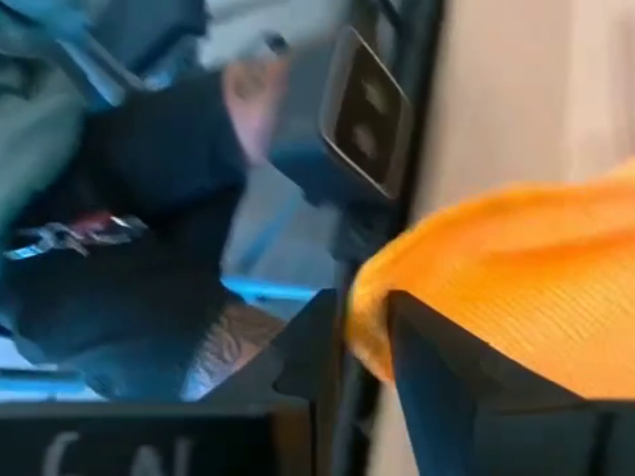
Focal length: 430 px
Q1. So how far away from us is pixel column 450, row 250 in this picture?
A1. 10.9 centimeters

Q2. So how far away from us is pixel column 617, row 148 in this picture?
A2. 13.0 centimeters

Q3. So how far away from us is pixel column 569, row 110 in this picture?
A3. 14.3 centimeters

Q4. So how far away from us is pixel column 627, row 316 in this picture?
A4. 10.8 centimeters

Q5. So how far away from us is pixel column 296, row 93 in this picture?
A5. 13.0 centimeters

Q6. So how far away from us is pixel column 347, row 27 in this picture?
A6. 13.2 centimeters

